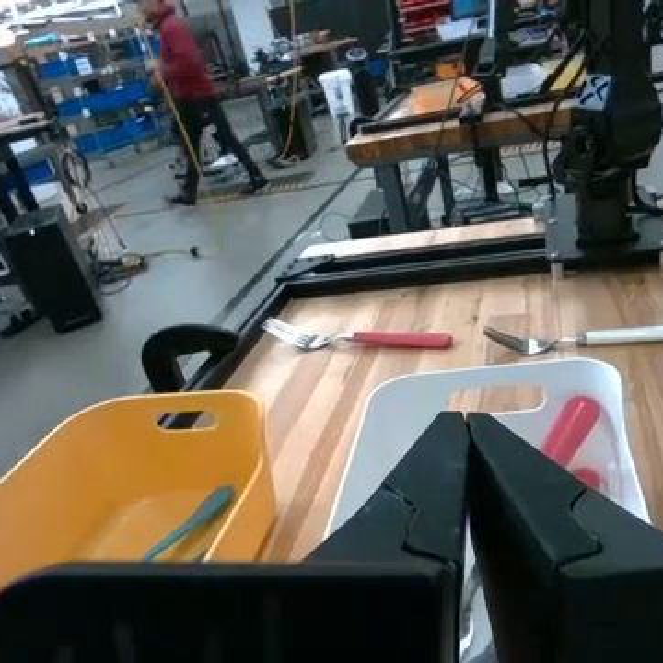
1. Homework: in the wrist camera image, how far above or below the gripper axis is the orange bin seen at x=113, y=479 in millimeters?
In the end effector frame, the vertical misalignment between the approach axis and the orange bin is 173 millimetres down.
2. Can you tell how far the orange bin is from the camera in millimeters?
Along the camera's viewing axis, the orange bin is 403 millimetres out.
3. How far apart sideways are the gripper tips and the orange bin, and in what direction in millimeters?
The side-to-side move that centers the gripper on the orange bin is 216 millimetres left.
